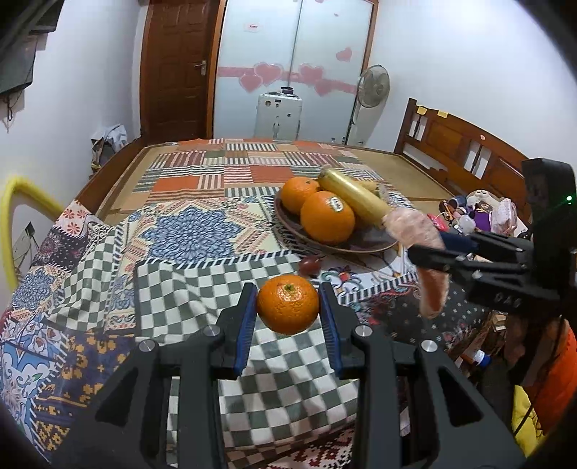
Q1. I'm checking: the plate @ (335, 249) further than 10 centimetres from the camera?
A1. yes

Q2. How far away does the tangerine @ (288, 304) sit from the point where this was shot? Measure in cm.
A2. 10.9 centimetres

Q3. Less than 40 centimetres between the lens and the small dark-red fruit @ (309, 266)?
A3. yes

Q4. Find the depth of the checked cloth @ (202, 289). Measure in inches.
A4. 8.3 inches

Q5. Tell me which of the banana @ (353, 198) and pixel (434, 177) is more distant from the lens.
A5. pixel (434, 177)

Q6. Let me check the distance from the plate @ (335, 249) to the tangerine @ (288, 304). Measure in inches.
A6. 5.8 inches

